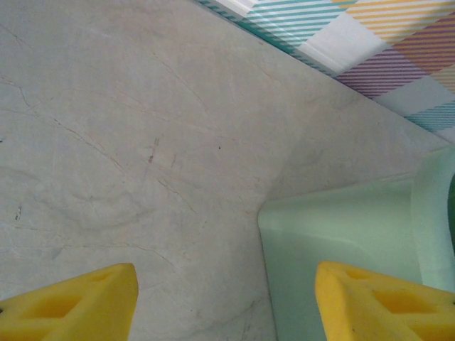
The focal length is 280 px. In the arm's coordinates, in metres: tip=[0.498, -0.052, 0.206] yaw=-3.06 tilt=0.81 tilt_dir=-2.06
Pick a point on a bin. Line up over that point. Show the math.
Bin: pixel (334, 234)
Going straight down, the gripper lands at: (124, 247)
Error right in the image ≈ 0.122 m
Error up in the image ≈ 0.011 m
Image right, in the arm's axes = (cos(yaw), sin(yaw)) = (cos(-3.06), sin(-3.06)) = (-0.997, -0.082)
Image up, in the arm's axes = (-sin(yaw), cos(yaw)) = (0.082, -0.997)
Move = error right × image right + error up × image up = 0.122 × (-0.997, -0.082) + 0.011 × (0.082, -0.997) = (-0.121, -0.021) m
New position = tip + move = (0.498, -0.052) + (-0.121, -0.021) = (0.377, -0.073) m
Length of the move = √((-0.121)² + (-0.021)²) = 0.123 m
Lined up before the move (within 0.02 m)? 0.123 ≥ 0.02, so no
